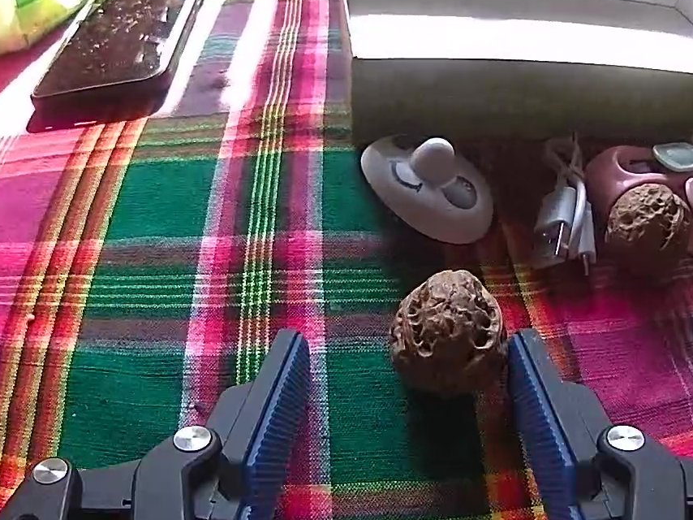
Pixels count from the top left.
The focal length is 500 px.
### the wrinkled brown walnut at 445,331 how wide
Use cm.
2.7

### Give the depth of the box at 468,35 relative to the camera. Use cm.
23.7

